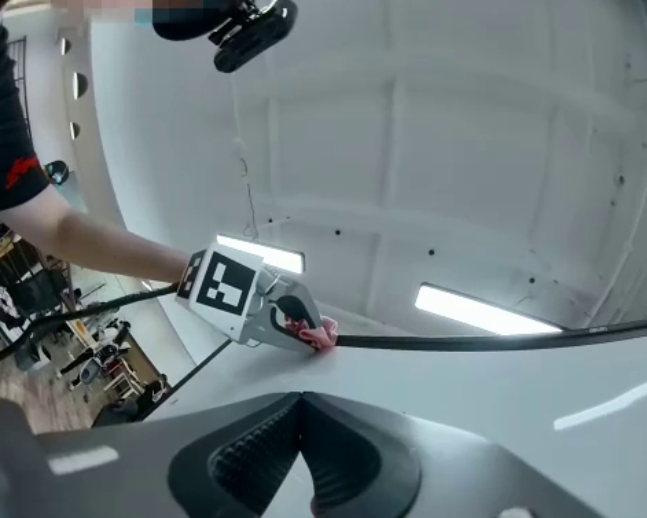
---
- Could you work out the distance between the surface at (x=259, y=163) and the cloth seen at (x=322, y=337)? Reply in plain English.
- Somewhere around 2.91 meters.
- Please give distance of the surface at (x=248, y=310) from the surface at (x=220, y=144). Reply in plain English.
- Best guess: 3.50 meters.
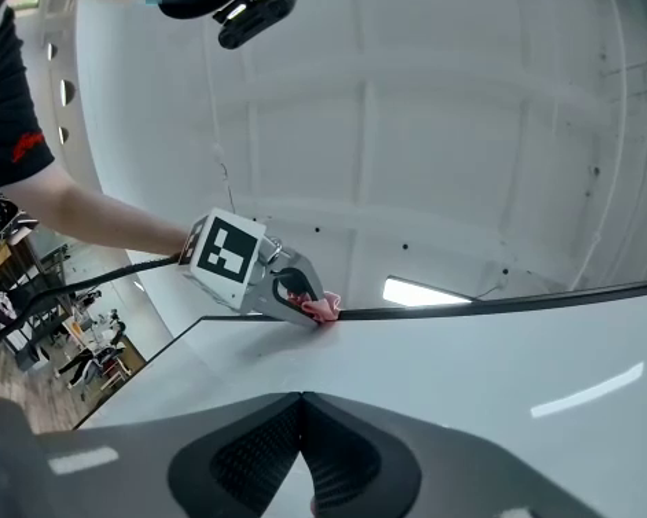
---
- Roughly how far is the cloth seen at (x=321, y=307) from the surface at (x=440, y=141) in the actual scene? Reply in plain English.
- I'd say 2.12 meters.
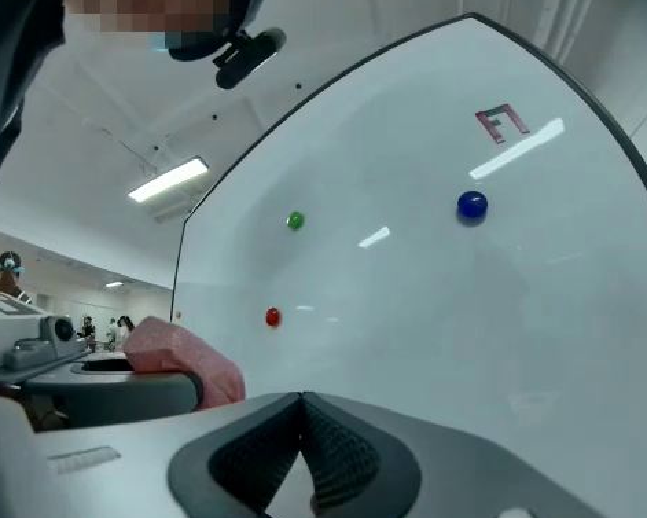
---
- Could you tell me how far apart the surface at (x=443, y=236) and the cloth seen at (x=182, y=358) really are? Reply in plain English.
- They're about 0.23 meters apart.
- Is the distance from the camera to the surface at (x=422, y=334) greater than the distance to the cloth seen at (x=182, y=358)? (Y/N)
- Y
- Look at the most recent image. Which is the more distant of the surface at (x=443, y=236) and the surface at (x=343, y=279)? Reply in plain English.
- The surface at (x=343, y=279).
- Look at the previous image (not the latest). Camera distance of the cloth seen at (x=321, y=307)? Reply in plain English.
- 0.28 meters.
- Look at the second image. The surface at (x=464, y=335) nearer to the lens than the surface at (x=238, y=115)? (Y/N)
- Y
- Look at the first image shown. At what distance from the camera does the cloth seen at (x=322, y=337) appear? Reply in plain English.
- Its depth is about 0.27 meters.
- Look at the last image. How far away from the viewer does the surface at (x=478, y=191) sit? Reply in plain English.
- The camera is 0.17 meters from the surface at (x=478, y=191).
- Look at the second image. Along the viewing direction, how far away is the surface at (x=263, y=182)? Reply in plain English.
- I'd say 2.70 meters.
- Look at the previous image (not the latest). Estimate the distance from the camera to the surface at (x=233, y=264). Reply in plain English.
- It's 0.19 meters away.
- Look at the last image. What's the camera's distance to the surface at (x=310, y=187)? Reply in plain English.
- Around 0.33 meters.
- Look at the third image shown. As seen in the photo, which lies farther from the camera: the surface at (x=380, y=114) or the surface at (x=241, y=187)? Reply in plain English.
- The surface at (x=241, y=187), it's more distant.
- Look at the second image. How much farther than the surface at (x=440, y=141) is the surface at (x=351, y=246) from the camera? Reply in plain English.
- It's 0.80 meters deeper.
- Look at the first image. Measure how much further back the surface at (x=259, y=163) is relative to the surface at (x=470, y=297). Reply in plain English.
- My estimate is 1.46 meters.
